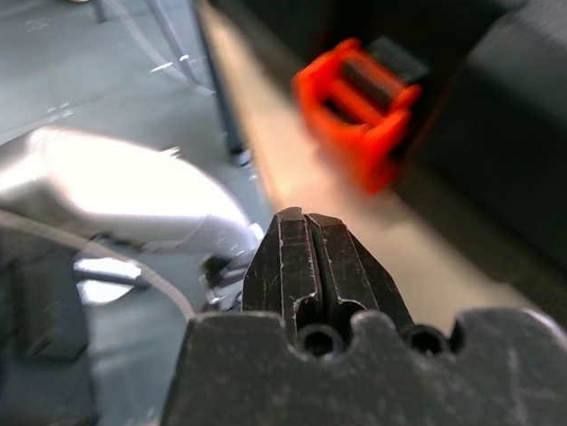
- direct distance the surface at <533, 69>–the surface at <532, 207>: 0.04 metres
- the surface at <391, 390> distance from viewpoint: 0.05 metres
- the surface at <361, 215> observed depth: 0.15 metres
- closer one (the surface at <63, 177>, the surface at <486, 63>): The surface at <486, 63>
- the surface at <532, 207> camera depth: 0.11 metres
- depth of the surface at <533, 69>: 0.10 metres
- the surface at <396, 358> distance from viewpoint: 0.05 metres
